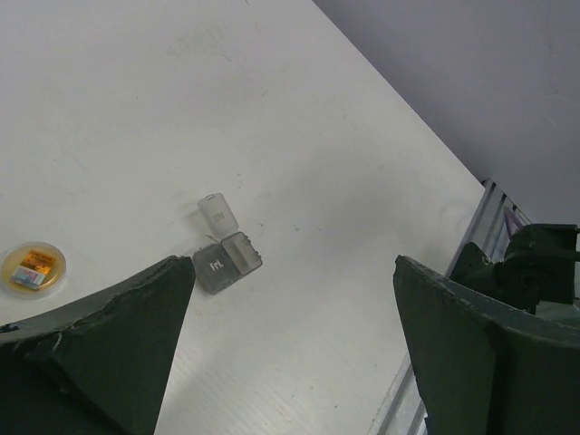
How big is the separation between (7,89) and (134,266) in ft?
0.643

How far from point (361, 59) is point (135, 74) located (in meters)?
0.415

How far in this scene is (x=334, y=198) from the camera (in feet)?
1.465

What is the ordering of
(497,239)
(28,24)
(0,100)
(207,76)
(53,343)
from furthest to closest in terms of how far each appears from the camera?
(497,239) → (207,76) → (28,24) → (0,100) → (53,343)

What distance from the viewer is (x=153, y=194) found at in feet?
1.090

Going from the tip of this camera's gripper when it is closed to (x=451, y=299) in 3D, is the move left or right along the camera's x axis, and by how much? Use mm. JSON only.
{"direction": "right", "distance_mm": 43}

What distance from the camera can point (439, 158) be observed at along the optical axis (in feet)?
2.024

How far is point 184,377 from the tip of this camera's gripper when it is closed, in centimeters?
18.4

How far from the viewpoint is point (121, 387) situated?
0.091 m

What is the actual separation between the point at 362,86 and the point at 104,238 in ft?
1.564

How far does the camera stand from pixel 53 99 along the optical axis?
1.068 ft

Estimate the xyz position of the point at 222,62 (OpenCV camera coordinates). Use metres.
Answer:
(-0.088, -0.206, 0.459)

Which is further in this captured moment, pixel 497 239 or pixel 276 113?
pixel 497 239

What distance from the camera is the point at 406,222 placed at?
493 mm

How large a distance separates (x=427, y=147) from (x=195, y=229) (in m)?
0.450

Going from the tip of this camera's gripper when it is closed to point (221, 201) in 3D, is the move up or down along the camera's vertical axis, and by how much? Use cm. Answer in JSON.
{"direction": "up", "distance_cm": 3.6}

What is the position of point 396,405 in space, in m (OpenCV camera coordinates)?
(0.108, 0.188, 0.359)

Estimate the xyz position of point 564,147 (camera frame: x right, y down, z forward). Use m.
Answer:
(0.464, -0.125, 0.596)

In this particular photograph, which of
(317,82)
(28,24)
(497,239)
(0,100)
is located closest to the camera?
(0,100)

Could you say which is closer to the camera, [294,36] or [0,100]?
[0,100]

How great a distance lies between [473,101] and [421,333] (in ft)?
2.117

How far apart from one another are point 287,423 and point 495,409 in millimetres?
264

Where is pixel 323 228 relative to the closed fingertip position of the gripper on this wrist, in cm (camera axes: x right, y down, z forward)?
(3.8, -0.9, 26.5)

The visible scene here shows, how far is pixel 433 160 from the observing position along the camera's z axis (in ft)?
1.981

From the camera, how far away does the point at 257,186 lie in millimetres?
397

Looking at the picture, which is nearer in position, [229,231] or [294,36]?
[229,231]

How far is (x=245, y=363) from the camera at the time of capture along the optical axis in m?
0.303
